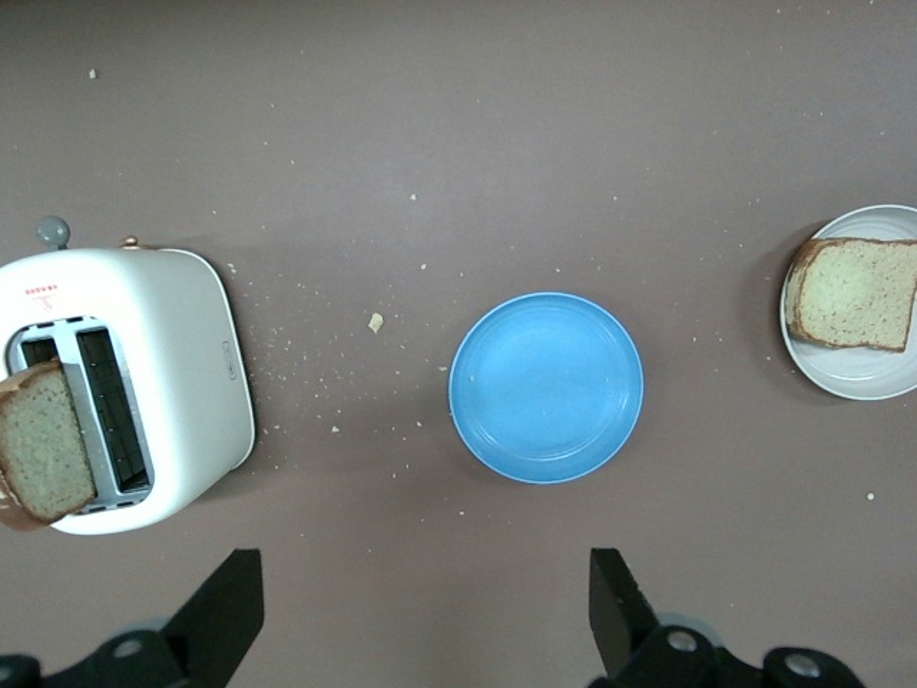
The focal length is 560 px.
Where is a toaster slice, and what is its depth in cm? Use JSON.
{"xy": [45, 445], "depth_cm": 38.7}
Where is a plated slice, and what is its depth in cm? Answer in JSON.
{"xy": [857, 293], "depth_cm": 54.7}
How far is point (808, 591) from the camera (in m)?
0.624
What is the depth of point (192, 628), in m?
0.114
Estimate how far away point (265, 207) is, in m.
0.554
